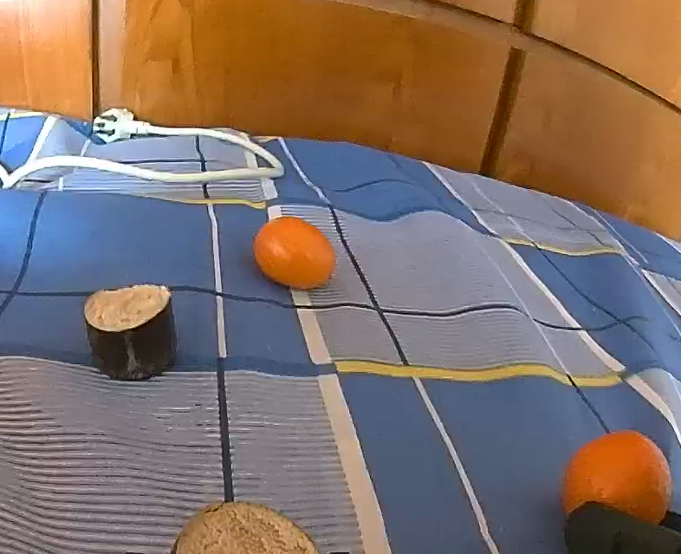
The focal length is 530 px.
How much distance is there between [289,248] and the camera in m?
0.250

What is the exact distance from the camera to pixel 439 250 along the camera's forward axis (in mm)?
330

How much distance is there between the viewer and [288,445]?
16.7 centimetres

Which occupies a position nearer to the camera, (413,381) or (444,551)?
(444,551)

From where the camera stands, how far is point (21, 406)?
15.1cm

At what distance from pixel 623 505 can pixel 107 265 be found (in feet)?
0.776

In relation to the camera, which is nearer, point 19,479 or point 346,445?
point 19,479

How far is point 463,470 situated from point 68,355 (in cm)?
15.1

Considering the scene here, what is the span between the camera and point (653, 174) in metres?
0.620

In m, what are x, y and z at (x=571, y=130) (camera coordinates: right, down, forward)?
(0.268, -0.183, 0.564)

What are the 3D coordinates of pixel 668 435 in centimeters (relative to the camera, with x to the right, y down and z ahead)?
(16.4, 6.2, 21.7)

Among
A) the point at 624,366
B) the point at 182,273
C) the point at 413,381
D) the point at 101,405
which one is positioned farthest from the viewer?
the point at 624,366

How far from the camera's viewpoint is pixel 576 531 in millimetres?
139

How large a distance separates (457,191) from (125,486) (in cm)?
38.7

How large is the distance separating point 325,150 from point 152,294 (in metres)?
0.302

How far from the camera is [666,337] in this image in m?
0.331

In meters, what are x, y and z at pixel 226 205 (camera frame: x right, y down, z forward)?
(-0.066, -0.045, 0.315)

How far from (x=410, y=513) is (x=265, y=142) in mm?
366

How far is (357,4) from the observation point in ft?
1.477

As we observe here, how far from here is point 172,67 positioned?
1.428 feet

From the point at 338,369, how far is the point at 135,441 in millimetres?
87

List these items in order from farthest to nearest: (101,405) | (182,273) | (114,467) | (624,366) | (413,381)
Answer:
(624,366)
(182,273)
(413,381)
(101,405)
(114,467)

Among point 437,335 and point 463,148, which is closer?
point 437,335
